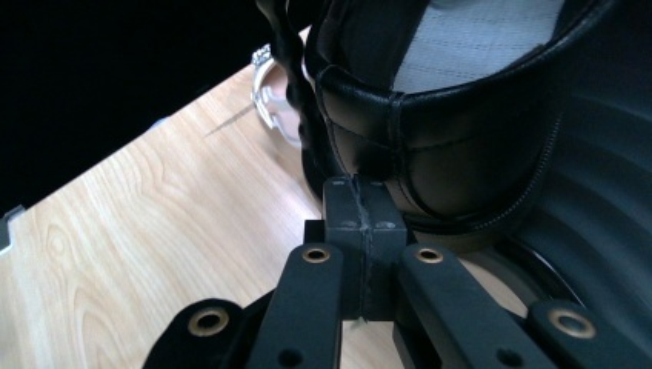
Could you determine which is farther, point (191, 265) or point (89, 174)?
point (89, 174)

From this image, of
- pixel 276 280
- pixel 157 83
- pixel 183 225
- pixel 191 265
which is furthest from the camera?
pixel 157 83

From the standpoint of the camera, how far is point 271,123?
0.309 metres

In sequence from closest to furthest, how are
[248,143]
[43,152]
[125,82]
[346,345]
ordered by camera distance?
[346,345] < [248,143] < [43,152] < [125,82]

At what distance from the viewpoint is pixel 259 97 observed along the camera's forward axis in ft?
1.066

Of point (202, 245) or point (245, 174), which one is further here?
point (245, 174)

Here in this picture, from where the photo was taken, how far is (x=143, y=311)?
0.283 meters

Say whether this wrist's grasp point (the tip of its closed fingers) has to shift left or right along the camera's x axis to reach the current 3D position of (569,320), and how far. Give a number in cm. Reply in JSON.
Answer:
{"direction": "right", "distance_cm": 3.3}

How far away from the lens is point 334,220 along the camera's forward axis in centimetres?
8.4

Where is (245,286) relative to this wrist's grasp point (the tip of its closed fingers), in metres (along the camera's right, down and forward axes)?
(-0.076, 0.080, 0.167)

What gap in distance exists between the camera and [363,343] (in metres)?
0.240

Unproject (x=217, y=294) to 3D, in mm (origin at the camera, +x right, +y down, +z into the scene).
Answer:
(-91, 93, 281)

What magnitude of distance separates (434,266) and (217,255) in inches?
10.41

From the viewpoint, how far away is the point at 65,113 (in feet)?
2.345

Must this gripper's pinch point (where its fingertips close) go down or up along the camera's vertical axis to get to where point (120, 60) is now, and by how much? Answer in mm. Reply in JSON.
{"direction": "up", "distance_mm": 292}

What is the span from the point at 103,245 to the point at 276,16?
30.5 centimetres

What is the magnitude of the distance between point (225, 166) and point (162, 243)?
0.324 feet

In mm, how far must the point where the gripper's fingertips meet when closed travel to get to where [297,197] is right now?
212

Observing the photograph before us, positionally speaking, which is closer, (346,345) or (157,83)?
(346,345)

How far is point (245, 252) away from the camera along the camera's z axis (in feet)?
0.976

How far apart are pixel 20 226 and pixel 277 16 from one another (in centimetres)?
40.2

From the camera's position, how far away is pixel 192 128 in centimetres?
40.4

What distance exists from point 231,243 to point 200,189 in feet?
0.255

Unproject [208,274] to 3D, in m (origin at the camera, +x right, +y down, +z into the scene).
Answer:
(-0.102, 0.079, 0.292)

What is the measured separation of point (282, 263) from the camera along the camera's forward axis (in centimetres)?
28.5

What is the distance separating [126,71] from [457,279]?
92.0 cm

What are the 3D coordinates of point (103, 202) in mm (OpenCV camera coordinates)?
(-241, 20, 361)
